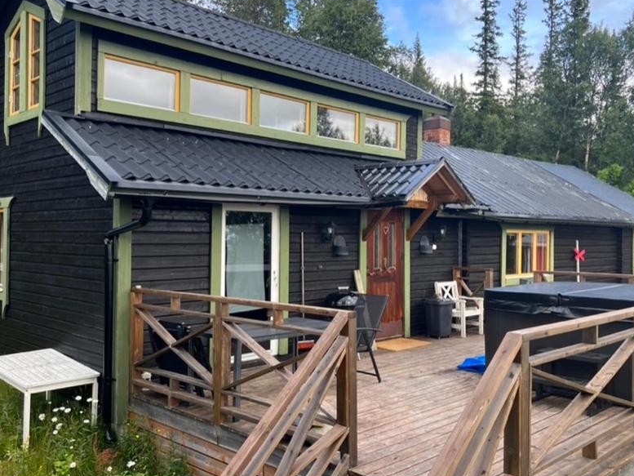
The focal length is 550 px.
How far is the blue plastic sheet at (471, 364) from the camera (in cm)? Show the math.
Edges: (457, 366), (486, 366)
Actual size ~ 33.5 cm
Size in pixels = 486 - 457 = 29 px
Depth = focal length * actual size / size in pixels = 550 * 33.5 / 29 = 635.3 cm
